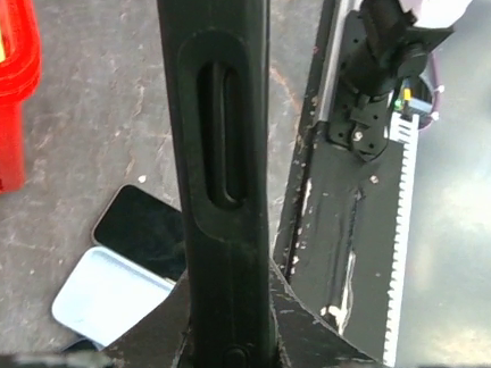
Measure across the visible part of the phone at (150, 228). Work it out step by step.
Actual size: about 6.6 cm
Opposite edges: (133, 261), (164, 202)
Apparent size = sqrt((164 - 133)^2 + (261 - 202)^2) = 67 px
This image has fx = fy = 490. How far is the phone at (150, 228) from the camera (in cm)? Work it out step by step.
Depth = focal length * actual size / apparent size = 490 * 6.6 / 67 = 48.3 cm
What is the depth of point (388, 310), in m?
0.522
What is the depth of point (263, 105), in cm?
6.3
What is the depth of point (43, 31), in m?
0.522
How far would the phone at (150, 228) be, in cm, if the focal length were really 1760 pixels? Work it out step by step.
Depth = focal length * actual size / apparent size = 1760 * 6.6 / 67 = 173.4 cm
